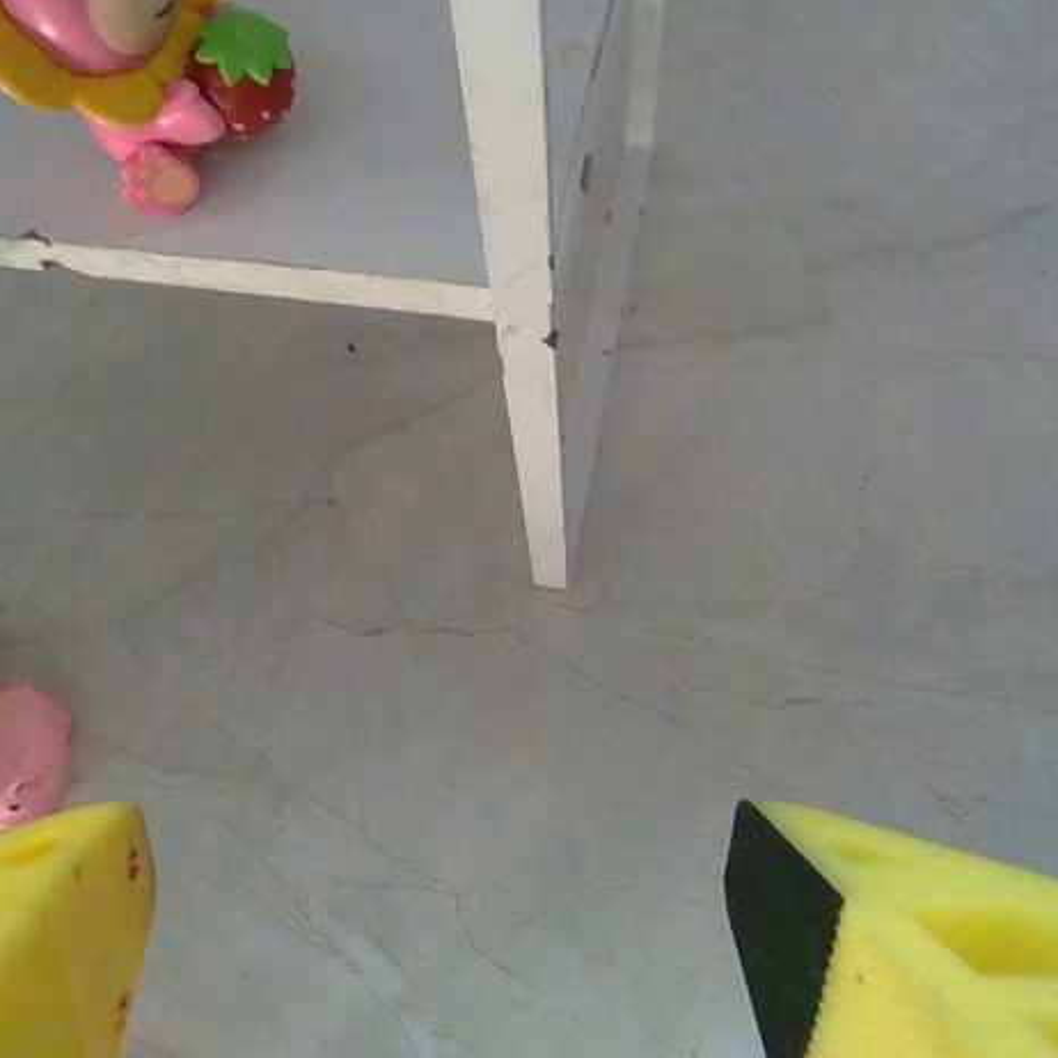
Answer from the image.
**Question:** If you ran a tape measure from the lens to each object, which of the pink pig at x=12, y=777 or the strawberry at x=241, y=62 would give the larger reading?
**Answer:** the pink pig

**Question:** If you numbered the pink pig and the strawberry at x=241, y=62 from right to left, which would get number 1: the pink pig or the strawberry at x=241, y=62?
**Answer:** the strawberry

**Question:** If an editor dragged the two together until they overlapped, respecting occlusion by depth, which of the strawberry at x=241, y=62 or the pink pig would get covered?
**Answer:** the pink pig

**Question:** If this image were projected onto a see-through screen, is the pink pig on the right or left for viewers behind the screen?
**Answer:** right

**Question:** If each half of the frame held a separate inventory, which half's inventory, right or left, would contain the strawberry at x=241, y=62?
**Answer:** left

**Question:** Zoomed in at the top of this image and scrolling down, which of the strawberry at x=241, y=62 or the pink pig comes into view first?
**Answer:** the strawberry

